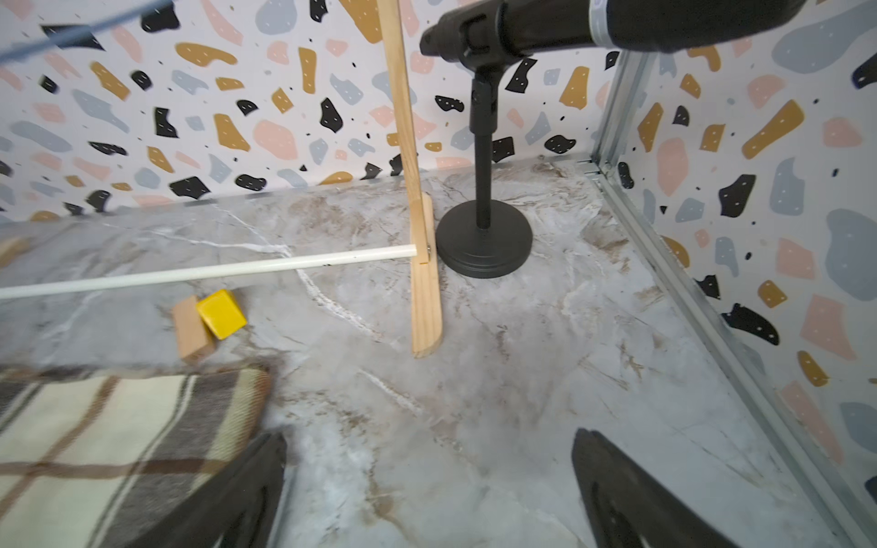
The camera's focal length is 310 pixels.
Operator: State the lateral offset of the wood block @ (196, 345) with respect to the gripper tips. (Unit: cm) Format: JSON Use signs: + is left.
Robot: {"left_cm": 22.5}
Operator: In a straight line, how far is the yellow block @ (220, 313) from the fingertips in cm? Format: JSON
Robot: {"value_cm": 30.2}
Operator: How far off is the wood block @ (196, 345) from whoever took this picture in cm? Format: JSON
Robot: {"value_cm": 29.1}
